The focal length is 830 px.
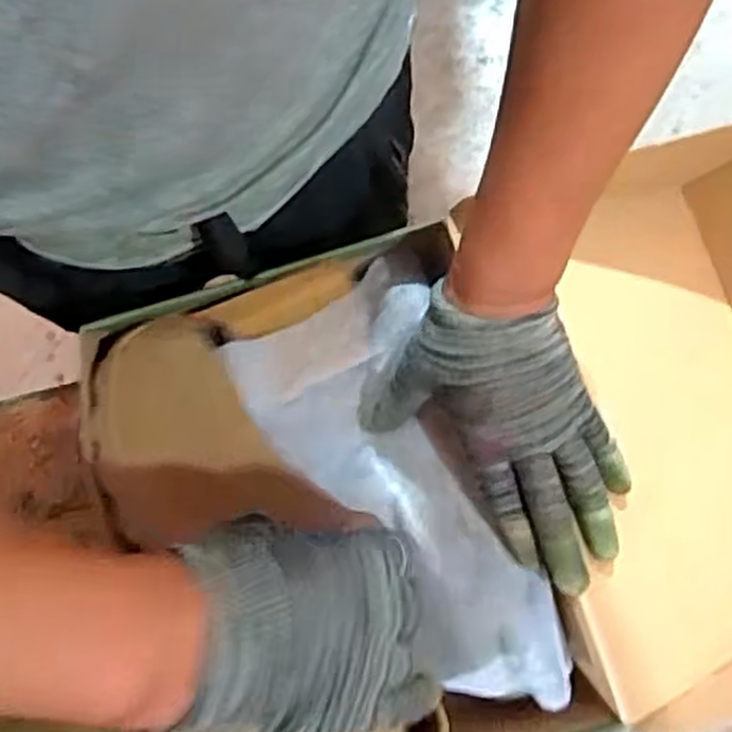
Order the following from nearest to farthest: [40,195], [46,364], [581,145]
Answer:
[40,195] → [581,145] → [46,364]

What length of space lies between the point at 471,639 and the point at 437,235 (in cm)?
25.7

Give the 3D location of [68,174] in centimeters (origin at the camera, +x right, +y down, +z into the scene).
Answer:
(-13.0, -8.4, 35.0)

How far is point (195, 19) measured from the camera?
276mm

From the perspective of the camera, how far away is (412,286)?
55.7 cm

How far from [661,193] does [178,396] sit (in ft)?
1.42

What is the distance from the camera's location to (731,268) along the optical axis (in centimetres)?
65.5

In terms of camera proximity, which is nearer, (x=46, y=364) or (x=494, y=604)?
(x=494, y=604)

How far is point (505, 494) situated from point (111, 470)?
239 mm

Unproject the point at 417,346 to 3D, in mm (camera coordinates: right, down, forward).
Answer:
(31, -12, 510)

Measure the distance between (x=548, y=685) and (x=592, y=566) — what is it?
0.243ft

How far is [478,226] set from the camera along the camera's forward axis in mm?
459

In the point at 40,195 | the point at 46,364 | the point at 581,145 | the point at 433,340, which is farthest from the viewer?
the point at 46,364

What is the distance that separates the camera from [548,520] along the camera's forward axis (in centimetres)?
50.2

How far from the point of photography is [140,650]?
0.32m

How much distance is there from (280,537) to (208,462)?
17.9 cm

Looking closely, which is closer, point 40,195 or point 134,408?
point 40,195

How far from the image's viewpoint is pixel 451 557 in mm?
530

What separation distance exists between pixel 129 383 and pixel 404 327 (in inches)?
7.16

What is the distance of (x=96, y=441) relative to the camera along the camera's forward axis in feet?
1.68

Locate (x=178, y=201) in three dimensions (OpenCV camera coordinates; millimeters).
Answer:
(-89, -78, 384)

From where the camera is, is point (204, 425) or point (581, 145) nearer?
point (581, 145)

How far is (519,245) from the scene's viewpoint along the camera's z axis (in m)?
0.44
